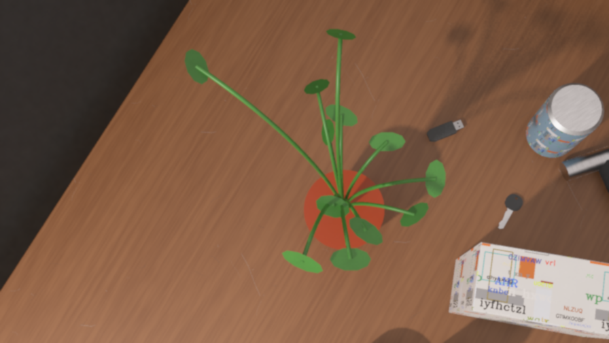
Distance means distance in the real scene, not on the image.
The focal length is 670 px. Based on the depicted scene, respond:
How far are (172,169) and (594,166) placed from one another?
575mm

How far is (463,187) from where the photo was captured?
3.013ft

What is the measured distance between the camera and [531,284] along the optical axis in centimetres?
67.7

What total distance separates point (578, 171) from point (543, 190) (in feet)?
0.171

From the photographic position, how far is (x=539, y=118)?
849mm

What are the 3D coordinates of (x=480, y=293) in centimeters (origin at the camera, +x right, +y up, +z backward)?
(17.8, -12.3, -68.0)

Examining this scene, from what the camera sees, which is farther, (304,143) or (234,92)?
(304,143)

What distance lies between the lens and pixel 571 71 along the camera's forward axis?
938 millimetres

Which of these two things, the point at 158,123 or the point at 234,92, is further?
the point at 158,123

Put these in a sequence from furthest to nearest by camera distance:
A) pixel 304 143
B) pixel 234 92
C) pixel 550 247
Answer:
pixel 304 143, pixel 550 247, pixel 234 92

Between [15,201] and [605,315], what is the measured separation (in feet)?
2.589

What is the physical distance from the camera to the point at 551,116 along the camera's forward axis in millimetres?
806

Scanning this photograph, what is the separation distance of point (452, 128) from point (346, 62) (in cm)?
17.9

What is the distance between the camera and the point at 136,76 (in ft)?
3.655

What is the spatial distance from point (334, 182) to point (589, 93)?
1.065ft

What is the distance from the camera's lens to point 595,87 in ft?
3.052

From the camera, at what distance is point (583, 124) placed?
2.620 feet

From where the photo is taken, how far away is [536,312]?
2.202 feet

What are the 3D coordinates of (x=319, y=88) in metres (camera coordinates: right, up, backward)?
(0.016, 0.088, -0.713)

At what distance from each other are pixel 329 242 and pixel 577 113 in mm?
335

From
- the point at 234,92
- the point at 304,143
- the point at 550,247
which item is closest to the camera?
the point at 234,92

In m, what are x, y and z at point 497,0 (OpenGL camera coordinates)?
(0.278, 0.247, -0.971)
